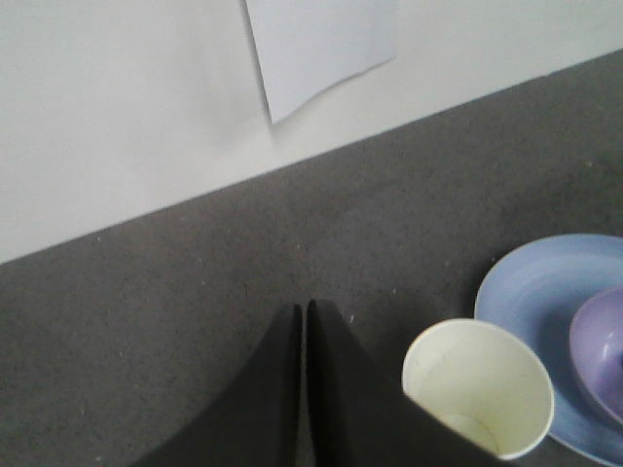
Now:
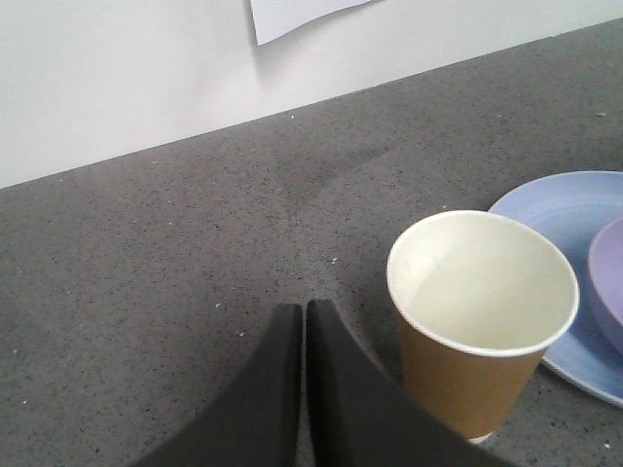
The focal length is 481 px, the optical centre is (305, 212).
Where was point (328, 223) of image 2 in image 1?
[344, 282]
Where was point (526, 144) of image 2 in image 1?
[519, 198]
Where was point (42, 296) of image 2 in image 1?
[98, 360]
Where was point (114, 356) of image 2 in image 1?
[169, 419]
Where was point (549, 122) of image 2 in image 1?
[541, 173]
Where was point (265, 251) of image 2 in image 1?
hidden
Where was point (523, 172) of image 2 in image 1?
[517, 228]
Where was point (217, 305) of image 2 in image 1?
hidden
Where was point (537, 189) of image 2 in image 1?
[529, 253]
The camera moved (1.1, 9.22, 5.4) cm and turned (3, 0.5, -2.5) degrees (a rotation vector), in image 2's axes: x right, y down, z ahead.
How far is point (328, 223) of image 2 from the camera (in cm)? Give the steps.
Same point in image 1: (344, 282)
Lens distortion: small
Corrected for the turn = (344, 282) rotated by (-3, -0.5, 2.5) degrees = (336, 309)
Parallax in y = 309 - 223 = 86 px
Pixels from centre = 309 - 212 = 97 px
Depth = (focal length * move down - pixels from centre * move ahead) / parallax = (481 * 9.22 - 97 * 5.4) / 86 = (4434.82 - 523.8) / 86 = 3911.02 / 86 = 45.5 cm
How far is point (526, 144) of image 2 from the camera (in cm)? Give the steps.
Same point in image 1: (519, 198)
Lens distortion: small
Corrected for the turn = (519, 198) rotated by (-3, -0.5, 2.5) degrees = (514, 232)
Parallax in y = 232 - 144 = 88 px
Pixels from centre = 232 - 212 = 20 px
Depth = (focal length * move down - pixels from centre * move ahead) / parallax = (481 * 9.22 - 20 * 5.4) / 88 = (4434.82 - 108) / 88 = 4326.82 / 88 = 49.2 cm
